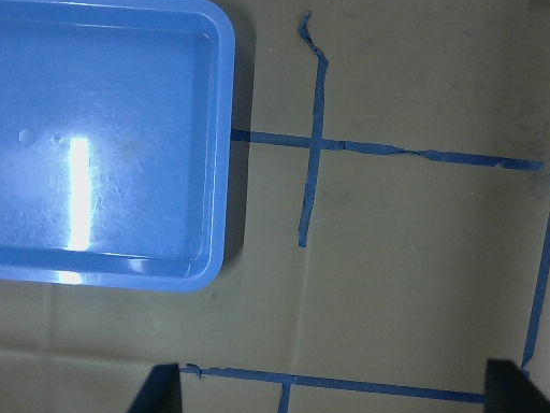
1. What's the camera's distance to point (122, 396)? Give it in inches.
20.6
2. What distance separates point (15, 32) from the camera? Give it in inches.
18.4
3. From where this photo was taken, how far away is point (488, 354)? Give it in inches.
19.5
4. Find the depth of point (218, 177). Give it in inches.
17.7
